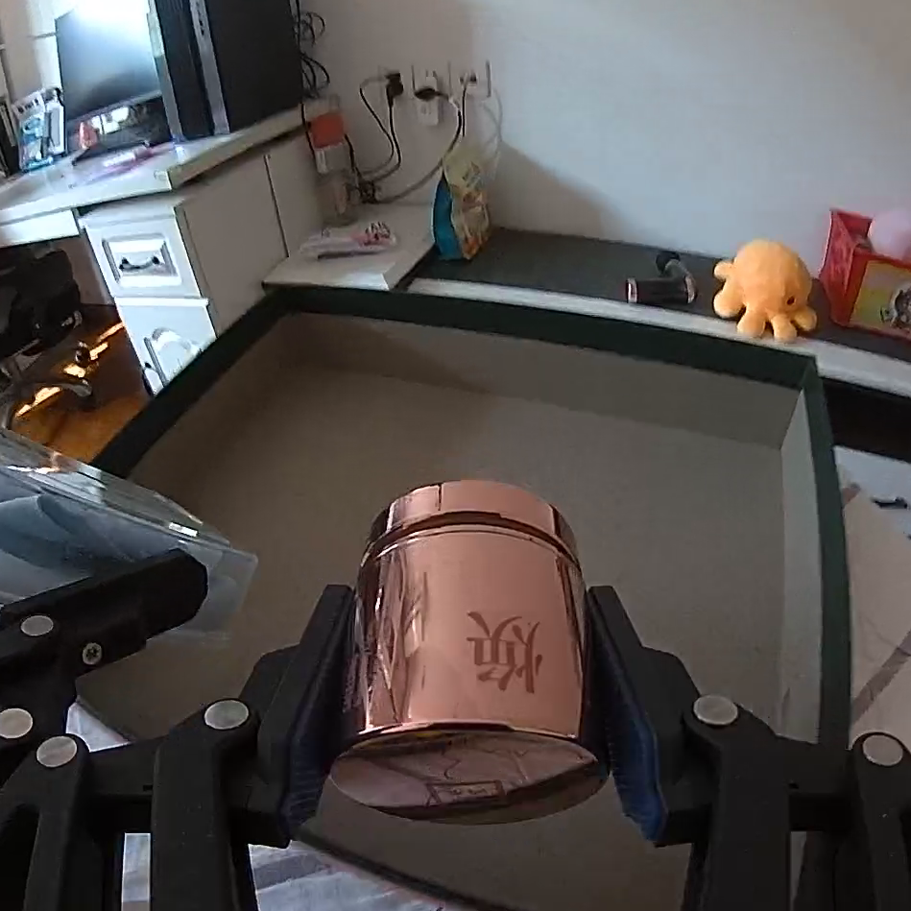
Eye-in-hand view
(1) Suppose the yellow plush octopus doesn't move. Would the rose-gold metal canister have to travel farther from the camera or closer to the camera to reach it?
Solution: Farther.
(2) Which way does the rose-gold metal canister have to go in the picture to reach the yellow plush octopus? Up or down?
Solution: Up.
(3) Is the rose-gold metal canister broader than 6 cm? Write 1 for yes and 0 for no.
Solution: 0
